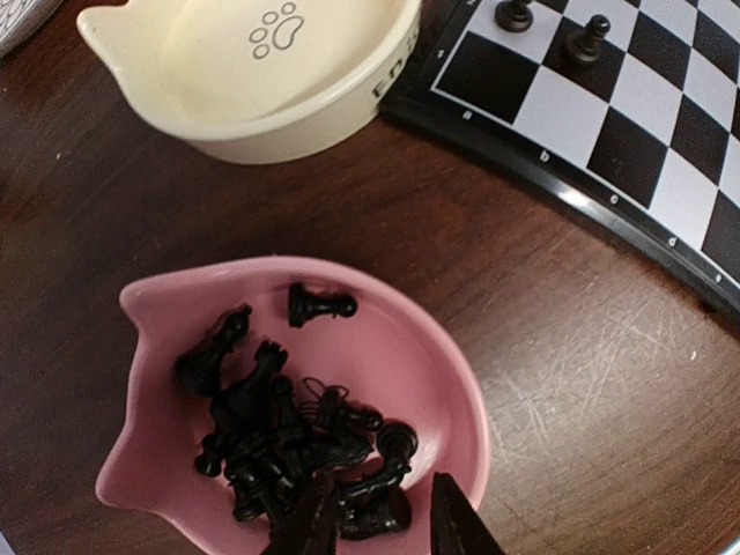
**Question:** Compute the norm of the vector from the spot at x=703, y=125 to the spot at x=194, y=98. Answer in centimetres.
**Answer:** 22.4cm

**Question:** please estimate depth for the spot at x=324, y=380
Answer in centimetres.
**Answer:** 14.3cm

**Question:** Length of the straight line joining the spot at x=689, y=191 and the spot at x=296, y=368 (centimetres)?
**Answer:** 17.6cm

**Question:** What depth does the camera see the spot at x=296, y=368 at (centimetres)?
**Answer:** 14.4cm

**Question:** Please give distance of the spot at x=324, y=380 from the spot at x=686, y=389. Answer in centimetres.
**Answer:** 16.7cm

